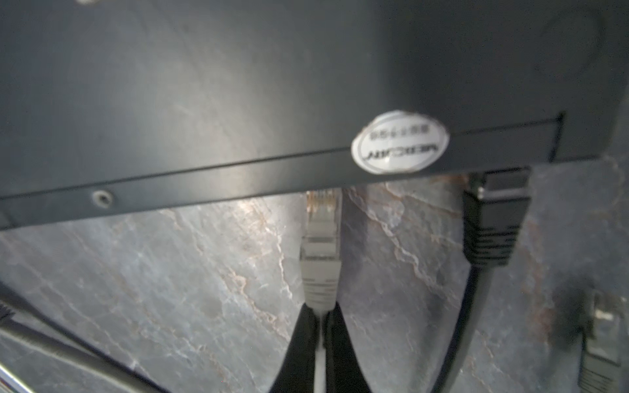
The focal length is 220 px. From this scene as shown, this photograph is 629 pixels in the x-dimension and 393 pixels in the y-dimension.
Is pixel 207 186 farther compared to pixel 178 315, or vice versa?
pixel 178 315

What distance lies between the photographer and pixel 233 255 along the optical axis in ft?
0.304

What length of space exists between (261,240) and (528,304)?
114 mm

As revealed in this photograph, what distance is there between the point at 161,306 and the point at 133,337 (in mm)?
31

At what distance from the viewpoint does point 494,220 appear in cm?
6.2

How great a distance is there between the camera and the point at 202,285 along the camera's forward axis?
0.328ft

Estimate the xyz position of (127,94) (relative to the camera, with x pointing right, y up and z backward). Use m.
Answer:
(-0.041, 0.019, -0.048)

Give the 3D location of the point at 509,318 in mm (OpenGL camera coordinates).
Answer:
(83, -53, -96)

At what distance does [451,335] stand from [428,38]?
4.55 inches

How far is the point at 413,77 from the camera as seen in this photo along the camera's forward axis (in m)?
0.043

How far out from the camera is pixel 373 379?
0.381 feet

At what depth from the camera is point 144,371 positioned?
127 mm

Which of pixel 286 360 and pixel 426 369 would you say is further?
pixel 426 369

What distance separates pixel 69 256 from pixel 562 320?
0.713ft

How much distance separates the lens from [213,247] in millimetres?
92

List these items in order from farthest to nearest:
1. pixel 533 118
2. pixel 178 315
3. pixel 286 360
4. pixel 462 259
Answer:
pixel 178 315 → pixel 462 259 → pixel 286 360 → pixel 533 118

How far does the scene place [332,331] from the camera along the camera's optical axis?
7.2 centimetres
